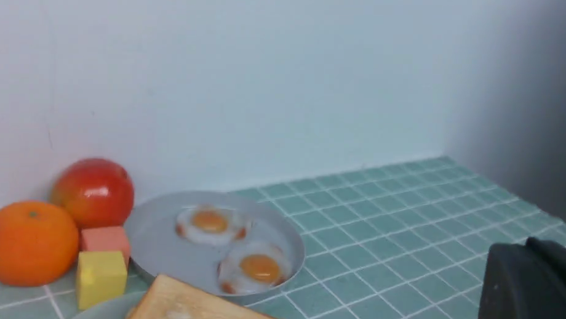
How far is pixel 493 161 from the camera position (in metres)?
1.110

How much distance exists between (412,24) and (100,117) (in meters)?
0.454

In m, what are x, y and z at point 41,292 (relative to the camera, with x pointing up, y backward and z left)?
(-0.111, -0.480, 0.201)

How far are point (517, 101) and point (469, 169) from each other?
205 mm

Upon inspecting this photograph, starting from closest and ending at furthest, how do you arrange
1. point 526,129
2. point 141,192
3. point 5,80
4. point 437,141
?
point 5,80, point 141,192, point 437,141, point 526,129

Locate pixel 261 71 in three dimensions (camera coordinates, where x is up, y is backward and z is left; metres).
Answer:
(0.105, -0.658, 0.026)

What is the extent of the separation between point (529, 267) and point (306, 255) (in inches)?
20.54

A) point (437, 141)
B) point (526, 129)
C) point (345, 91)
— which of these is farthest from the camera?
point (526, 129)

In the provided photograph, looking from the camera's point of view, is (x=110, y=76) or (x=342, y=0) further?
(x=342, y=0)

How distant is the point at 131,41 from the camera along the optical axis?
547 millimetres

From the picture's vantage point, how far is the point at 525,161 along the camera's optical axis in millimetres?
1201

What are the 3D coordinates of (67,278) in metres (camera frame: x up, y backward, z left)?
(-0.104, -0.501, 0.188)

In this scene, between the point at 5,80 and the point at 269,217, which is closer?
the point at 5,80

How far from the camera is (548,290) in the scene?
3.71 inches

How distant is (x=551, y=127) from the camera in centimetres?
120.7

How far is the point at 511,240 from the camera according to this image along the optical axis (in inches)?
29.83

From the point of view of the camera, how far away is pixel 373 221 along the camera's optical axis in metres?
0.723

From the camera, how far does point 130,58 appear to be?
55.5 cm

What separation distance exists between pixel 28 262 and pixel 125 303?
0.281ft

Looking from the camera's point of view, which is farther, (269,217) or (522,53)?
(522,53)

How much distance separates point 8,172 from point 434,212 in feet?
1.777

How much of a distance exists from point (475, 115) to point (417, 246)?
404mm

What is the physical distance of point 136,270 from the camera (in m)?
0.516
